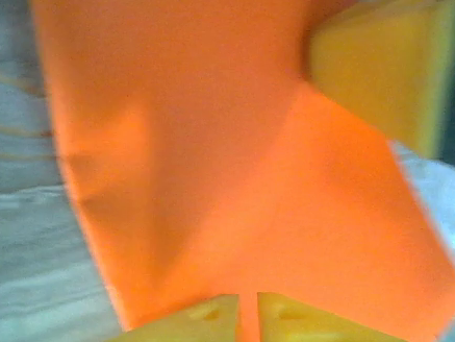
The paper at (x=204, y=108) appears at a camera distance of 4 inches.
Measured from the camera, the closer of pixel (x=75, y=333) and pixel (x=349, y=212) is pixel (x=75, y=333).
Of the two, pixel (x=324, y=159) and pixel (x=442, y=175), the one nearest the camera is pixel (x=324, y=159).
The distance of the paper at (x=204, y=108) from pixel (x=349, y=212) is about 3 inches.
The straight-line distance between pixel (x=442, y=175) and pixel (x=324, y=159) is 5 inches.
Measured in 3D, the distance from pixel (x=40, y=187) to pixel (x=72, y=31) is 1 inch.
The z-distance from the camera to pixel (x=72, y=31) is 3 inches.
